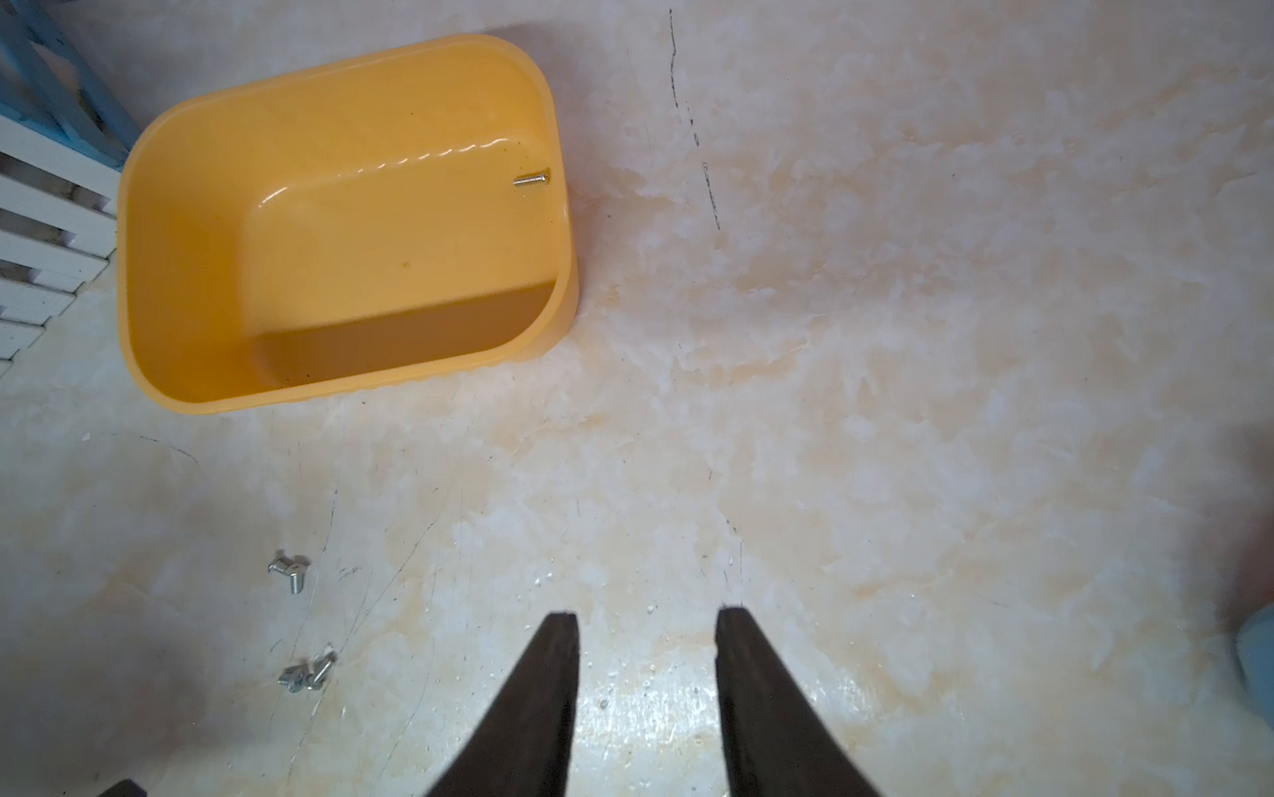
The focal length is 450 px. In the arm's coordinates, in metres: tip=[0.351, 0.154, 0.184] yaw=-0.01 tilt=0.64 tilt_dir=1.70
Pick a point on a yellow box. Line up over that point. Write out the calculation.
Yellow box: at (338, 250)
Where the gripper would land: (671, 537)
Gap right in the image ≈ -0.221 m
Gap up in the image ≈ 0.170 m
Image right, in the arm's axes = (cos(yaw), sin(yaw)) = (cos(-0.01), sin(-0.01)) = (1.000, -0.010)
Image up, in the arm's axes = (-sin(yaw), cos(yaw)) = (0.010, 1.000)
Move = gap right * image right + gap up * image up = -0.221 * (1.000, -0.010) + 0.170 * (0.010, 1.000) = (-0.219, 0.172) m
Target = tip + move = (0.351, 0.154) + (-0.219, 0.172) = (0.132, 0.326) m
Distance to move = sqrt((-0.219)^2 + 0.172^2) = 0.278 m
Lined up before moving (within 0.02 m)? 0.278 >= 0.02, so no
